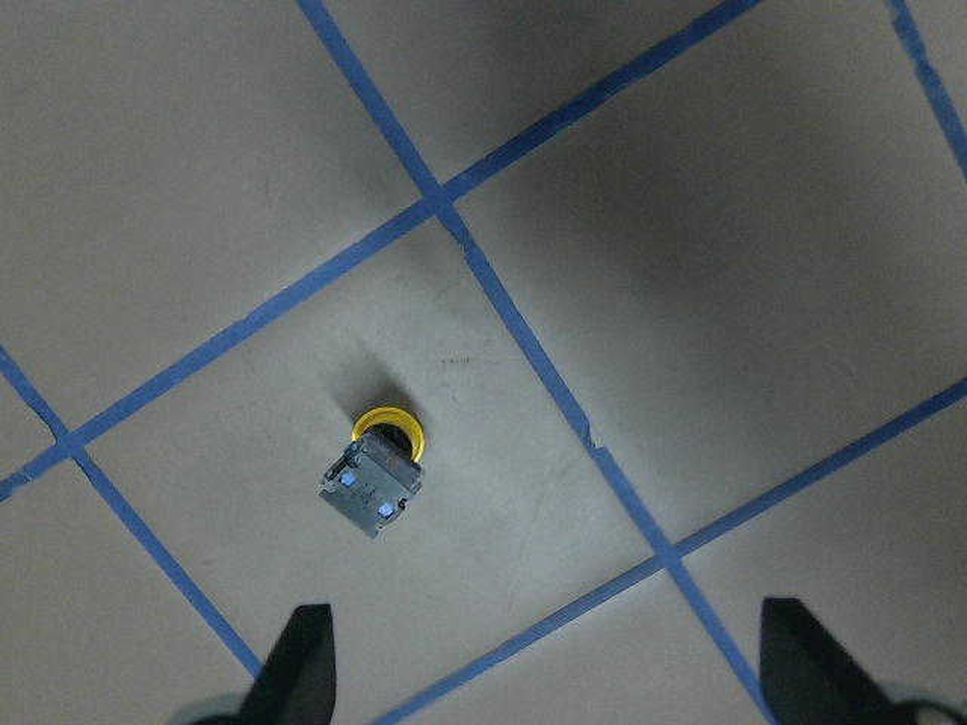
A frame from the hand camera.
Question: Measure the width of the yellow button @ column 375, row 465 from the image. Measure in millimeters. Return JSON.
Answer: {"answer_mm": 37}

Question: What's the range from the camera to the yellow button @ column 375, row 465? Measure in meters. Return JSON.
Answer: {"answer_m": 0.303}

